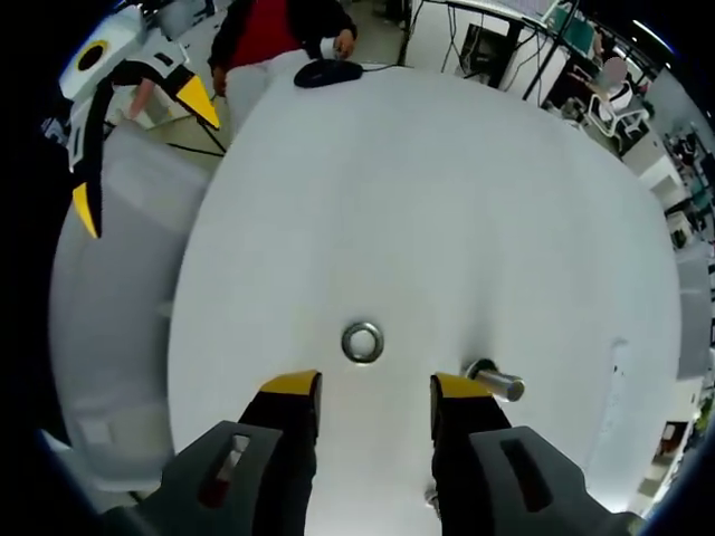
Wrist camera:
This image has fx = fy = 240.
- I need to know: is point (168, 232) nearer the camera than point (339, 450) is? Write 1 for yes and 0 for no.
= 0
- Point (535, 326): more than 47 centimetres from the lens or not? Write 1 for yes and 0 for no.
= 0
- how far away is point (240, 289) from the camera in this shot
(Unit: cm)
= 20.2
- Roughly how far is point (420, 436) from point (240, 289) in the actual scene? (Unit: cm)
= 21.2
- Which is closer: point (555, 231), point (420, 436)?
= point (420, 436)
- Quick one: depth of point (284, 273)? (Unit: cm)
= 20.6
